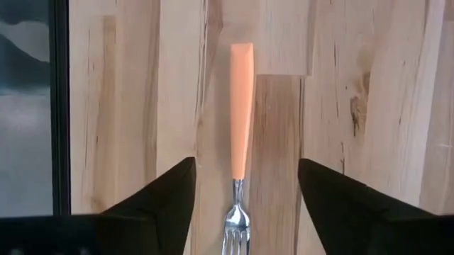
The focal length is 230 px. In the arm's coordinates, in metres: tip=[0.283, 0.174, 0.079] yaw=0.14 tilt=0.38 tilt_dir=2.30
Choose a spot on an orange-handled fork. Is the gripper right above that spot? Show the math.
Orange-handled fork: at (241, 106)
Going straight down, the gripper lands at: (266, 144)
Gap right in the picture ≈ -0.021 m
Gap up in the picture ≈ 0.032 m
Picture right, in the arm's axes = (cos(yaw), sin(yaw)) = (cos(0.14), sin(0.14)) = (0.990, 0.140)
Picture up, in the arm's axes = (-sin(yaw), cos(yaw)) = (-0.140, 0.990)
Move = gap right × picture right + gap up × picture up = -0.021 × (0.990, 0.140) + 0.032 × (-0.140, 0.990) = (-0.025, 0.029) m
Goal = tip + move = (0.283, 0.174) + (-0.025, 0.029) = (0.258, 0.203) m
Length of the move = √((-0.025)² + 0.029²) = 0.038 m
Lined up (within 0.02 m)? 0.038 ≥ 0.02, so no
